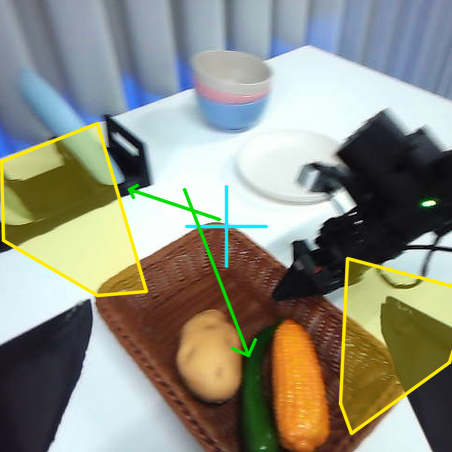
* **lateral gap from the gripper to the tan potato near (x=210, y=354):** Left 28 mm
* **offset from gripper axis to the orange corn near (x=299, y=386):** Right 57 mm, then down 209 mm
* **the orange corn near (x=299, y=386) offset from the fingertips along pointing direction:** 208 mm
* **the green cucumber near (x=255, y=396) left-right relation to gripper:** Right
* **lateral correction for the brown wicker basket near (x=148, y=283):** Left
